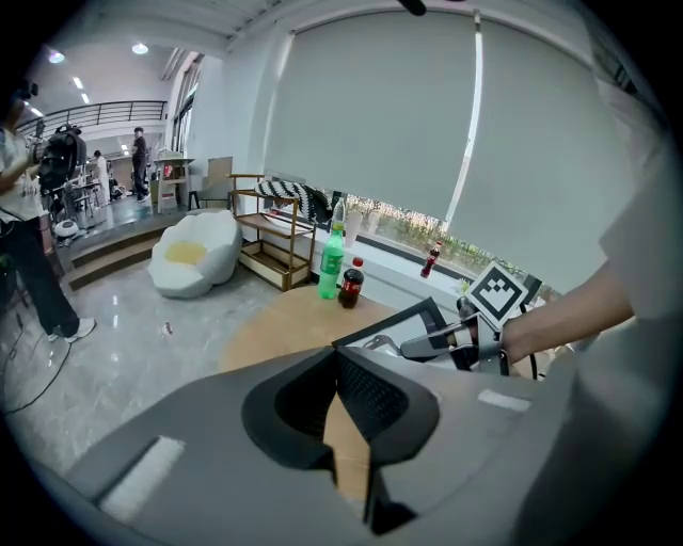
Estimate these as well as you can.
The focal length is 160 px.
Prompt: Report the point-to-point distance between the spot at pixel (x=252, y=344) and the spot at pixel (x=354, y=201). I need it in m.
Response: roughly 1.4 meters

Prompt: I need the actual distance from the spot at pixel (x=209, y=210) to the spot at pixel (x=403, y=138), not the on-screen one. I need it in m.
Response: roughly 1.8 meters

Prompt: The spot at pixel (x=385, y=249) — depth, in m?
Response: roughly 1.3 meters

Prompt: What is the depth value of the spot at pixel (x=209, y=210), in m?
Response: roughly 1.3 meters

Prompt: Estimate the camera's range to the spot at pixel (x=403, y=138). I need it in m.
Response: roughly 0.8 meters

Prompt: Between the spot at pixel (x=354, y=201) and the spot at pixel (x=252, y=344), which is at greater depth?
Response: the spot at pixel (x=354, y=201)

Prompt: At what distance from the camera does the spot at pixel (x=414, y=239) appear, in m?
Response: roughly 1.3 meters

